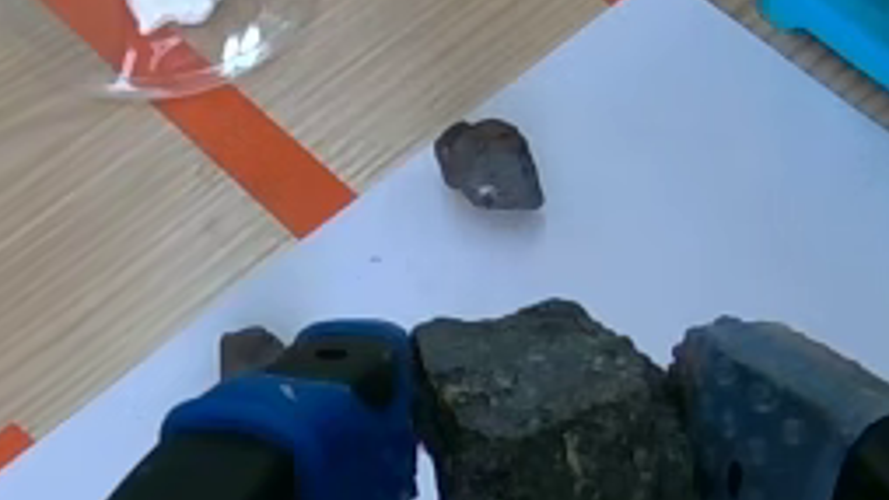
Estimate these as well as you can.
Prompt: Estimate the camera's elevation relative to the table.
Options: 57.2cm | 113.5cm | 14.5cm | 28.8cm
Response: 28.8cm

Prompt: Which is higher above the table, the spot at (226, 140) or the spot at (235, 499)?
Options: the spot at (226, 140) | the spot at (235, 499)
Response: the spot at (235, 499)

